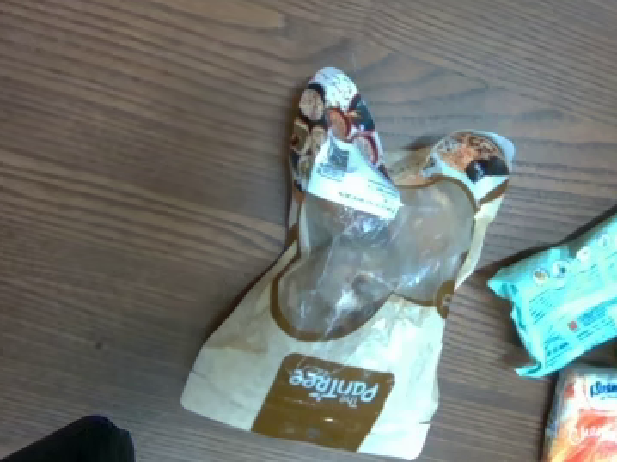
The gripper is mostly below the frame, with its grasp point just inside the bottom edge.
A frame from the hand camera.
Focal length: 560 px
Query: Looking at this frame, how far are the fingertips from the teal packet at 581,289? [centimeters] A rough figure will do.
Result: The teal packet at 581,289 sits 28 cm from the gripper's fingertips.
